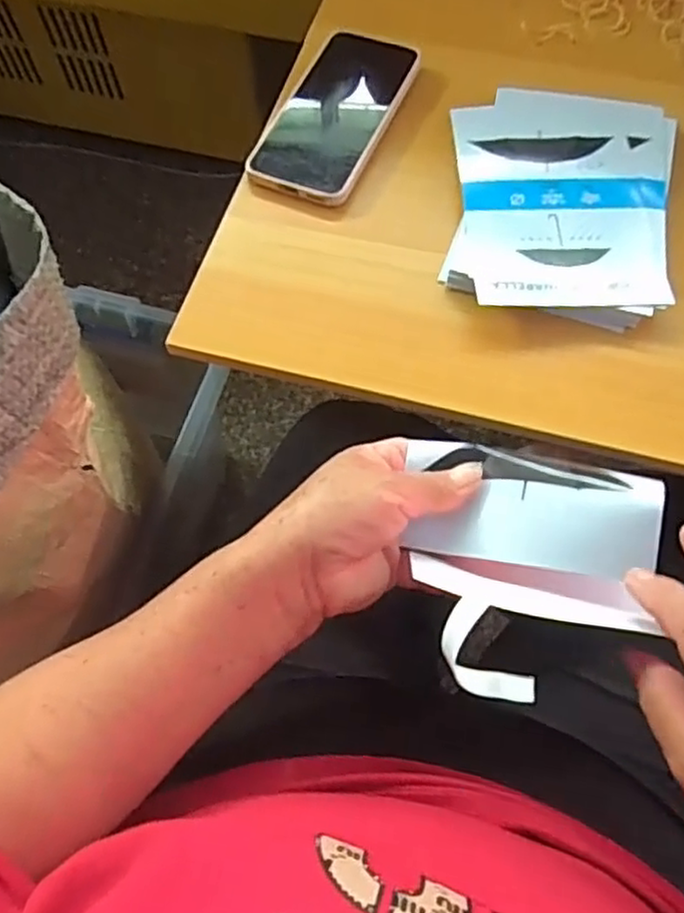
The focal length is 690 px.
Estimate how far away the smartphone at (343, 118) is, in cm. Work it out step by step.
Edge pixels: (378, 39), (290, 192)
True span parallel to the image plane ~ 12.7 cm
Span in pixels = sqrt((378 - 290)**2 + (192 - 39)**2) = 177 px
Depth = focal length * true span / span in pixels = 690 * 12.7 / 177 = 49.5 cm
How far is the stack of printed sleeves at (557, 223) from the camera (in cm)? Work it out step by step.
Edge pixels: (557, 93), (557, 316)
True span parallel to the image plane ~ 14.8 cm
Span in pixels = 316 - 93 = 223 px
Depth = focal length * true span / span in pixels = 690 * 14.8 / 223 = 45.8 cm
